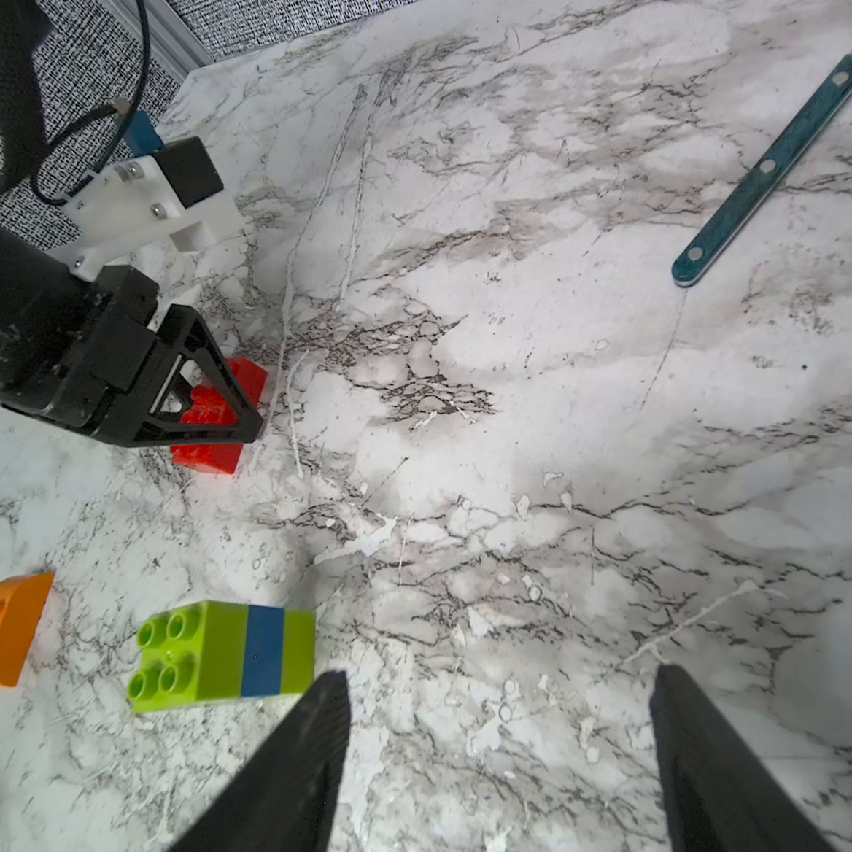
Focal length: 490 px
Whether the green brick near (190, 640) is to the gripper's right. No.
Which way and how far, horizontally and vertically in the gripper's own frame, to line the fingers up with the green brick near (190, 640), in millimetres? left by 111, down by 56
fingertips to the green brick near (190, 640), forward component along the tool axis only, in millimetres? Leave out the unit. 62
